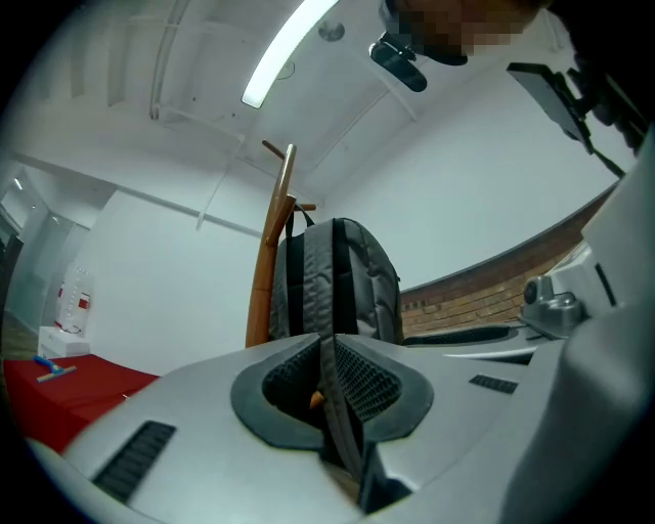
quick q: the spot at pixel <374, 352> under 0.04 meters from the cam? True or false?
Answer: false
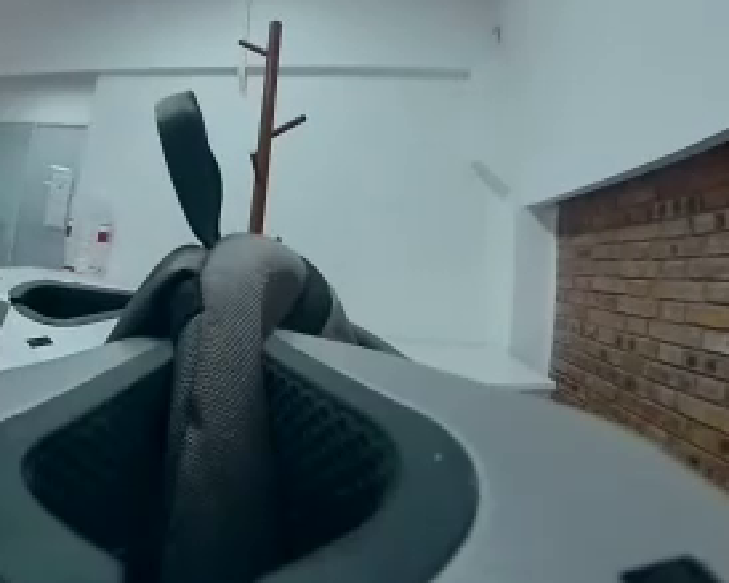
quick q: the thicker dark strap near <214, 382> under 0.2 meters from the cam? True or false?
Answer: true
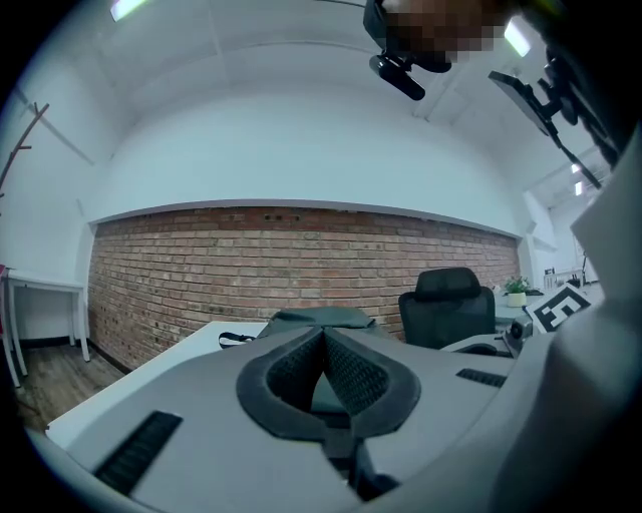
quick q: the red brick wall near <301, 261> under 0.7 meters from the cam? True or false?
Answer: false
